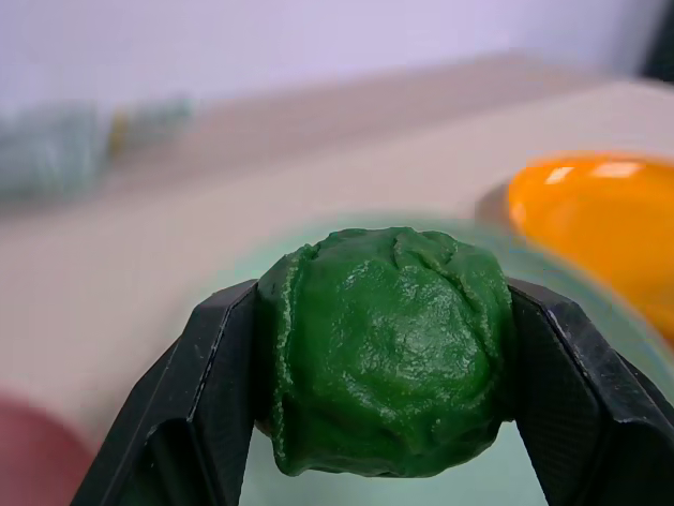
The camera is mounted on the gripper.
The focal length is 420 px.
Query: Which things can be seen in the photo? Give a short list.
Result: Black gripper fingers, green pepper-like object, pale green plate, orange dish, blurry reddish object, blurry pale greenish items, light tabletop
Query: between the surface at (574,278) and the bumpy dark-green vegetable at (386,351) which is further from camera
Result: surface at (574,278)
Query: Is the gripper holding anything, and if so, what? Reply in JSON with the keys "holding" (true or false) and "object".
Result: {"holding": true, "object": "bumpy green object resembling a bell pepper"}
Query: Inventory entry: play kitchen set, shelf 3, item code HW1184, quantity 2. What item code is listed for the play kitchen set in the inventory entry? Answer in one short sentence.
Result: The item code listed is HW1184.
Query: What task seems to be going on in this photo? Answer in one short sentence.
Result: The gripper seems to be picking up a green pepper-like object from a plate or placing it there.
